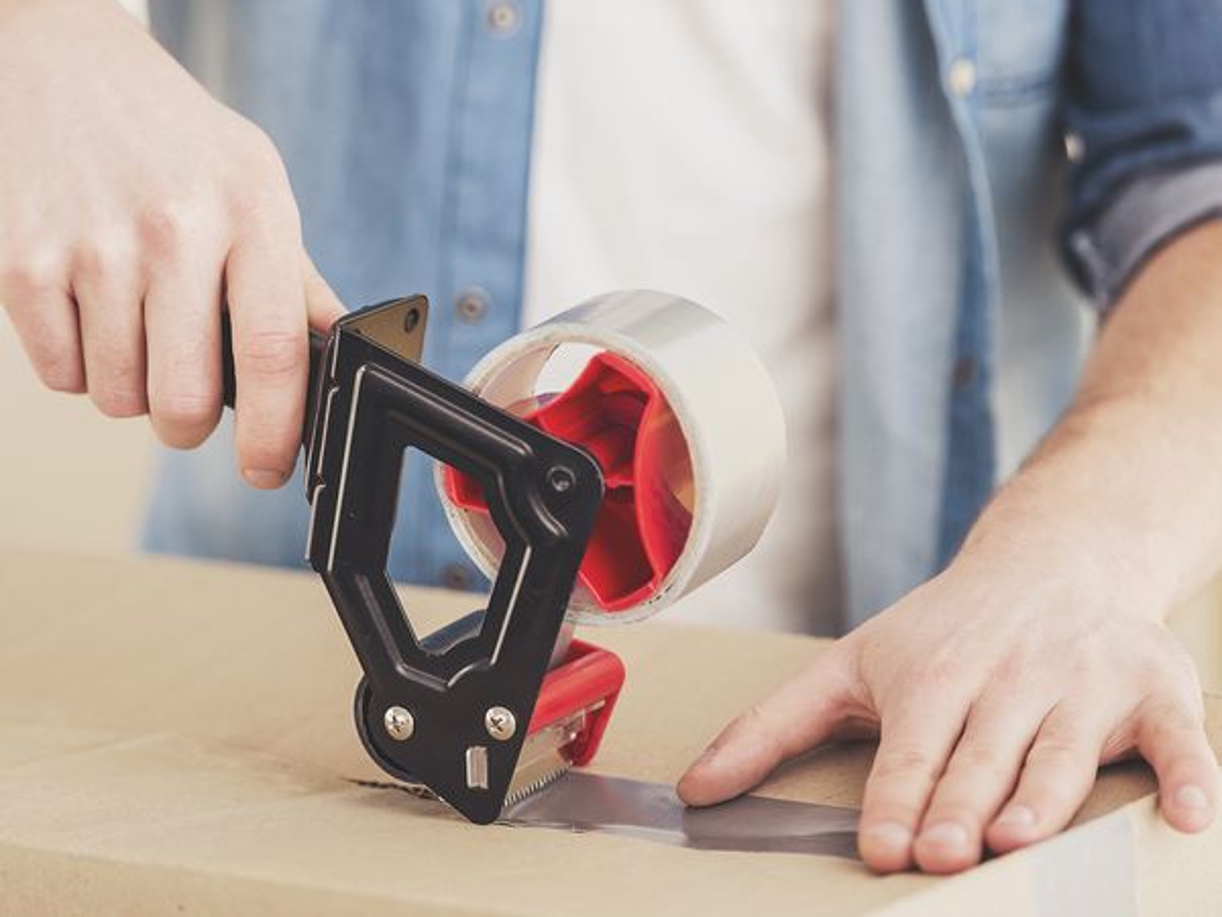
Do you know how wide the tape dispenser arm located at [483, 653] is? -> About 3.2 inches across.
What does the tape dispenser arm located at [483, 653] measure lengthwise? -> Looks like 6.1 inches.
